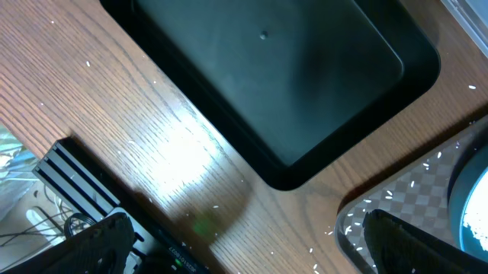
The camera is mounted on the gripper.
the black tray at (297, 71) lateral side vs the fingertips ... right
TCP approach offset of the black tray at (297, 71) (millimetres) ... 187
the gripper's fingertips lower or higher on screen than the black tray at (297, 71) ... lower
